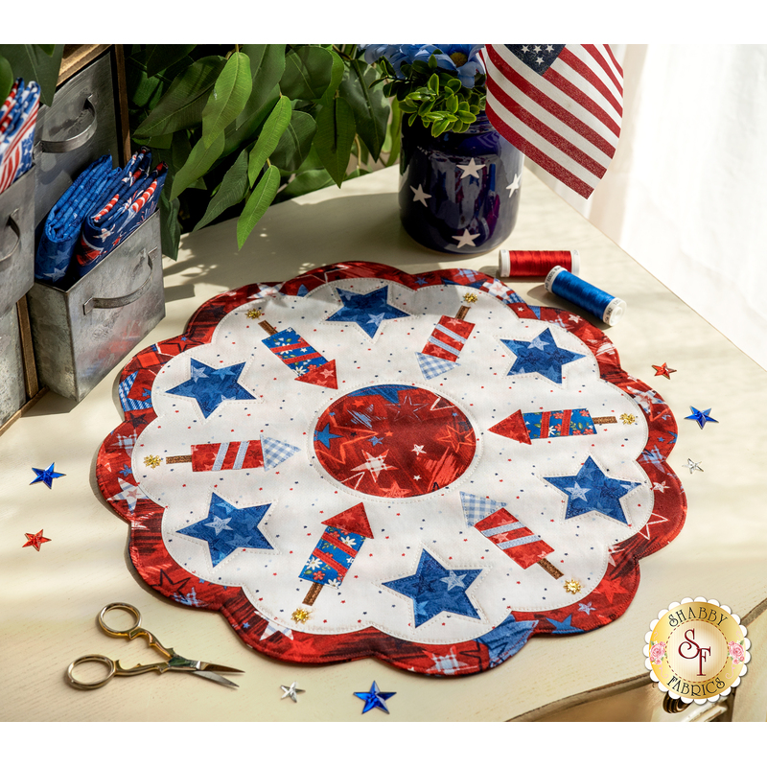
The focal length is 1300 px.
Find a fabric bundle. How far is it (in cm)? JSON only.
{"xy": [97, 217], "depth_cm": 84.8}
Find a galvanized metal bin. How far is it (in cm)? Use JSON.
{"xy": [98, 313], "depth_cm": 88.6}
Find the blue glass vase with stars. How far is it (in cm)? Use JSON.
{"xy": [458, 187], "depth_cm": 99.8}
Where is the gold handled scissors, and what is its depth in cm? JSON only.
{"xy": [141, 669], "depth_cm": 74.8}
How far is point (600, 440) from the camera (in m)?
0.879
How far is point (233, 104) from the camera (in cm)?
87.5
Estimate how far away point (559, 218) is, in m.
1.084
